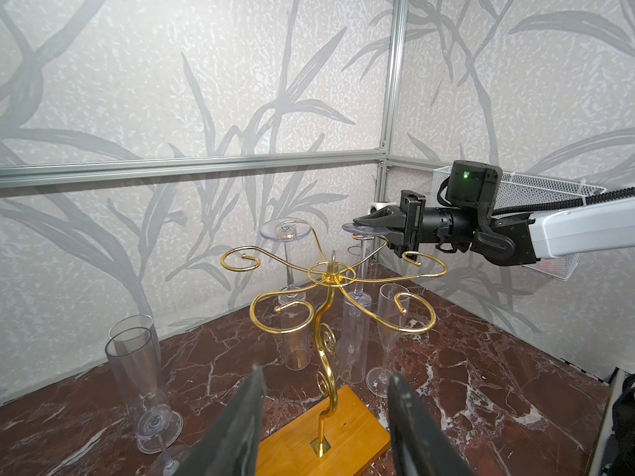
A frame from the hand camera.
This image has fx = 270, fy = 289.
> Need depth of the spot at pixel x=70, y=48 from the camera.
approximately 46.6 centimetres
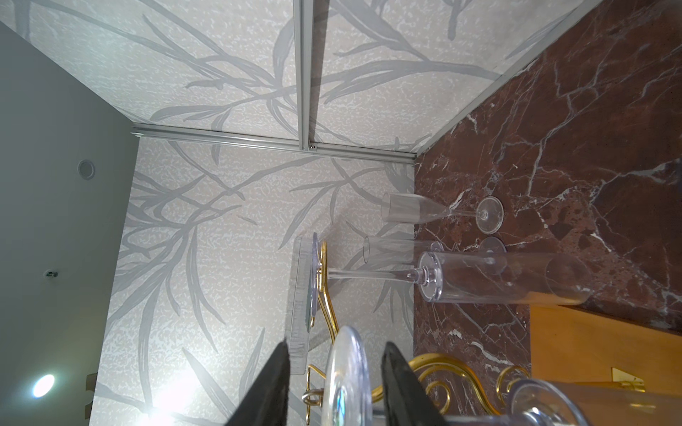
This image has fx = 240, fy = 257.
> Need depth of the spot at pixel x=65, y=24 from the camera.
approximately 43.9 centimetres
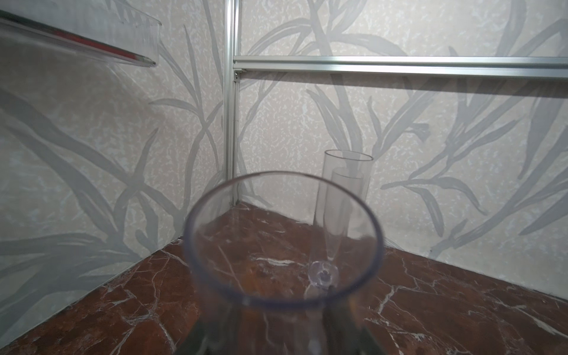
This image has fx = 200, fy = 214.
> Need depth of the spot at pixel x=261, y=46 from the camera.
approximately 55.0 centimetres
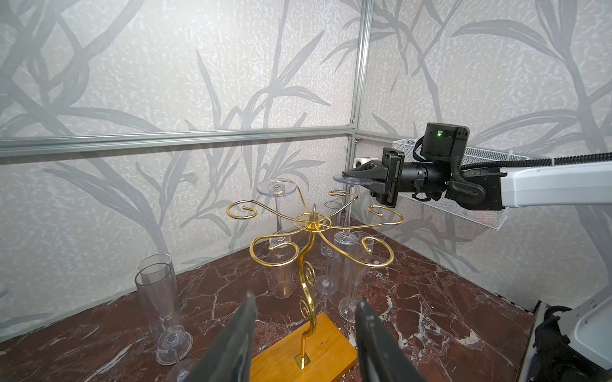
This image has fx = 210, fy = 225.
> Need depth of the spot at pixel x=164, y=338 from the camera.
approximately 37.3 centimetres
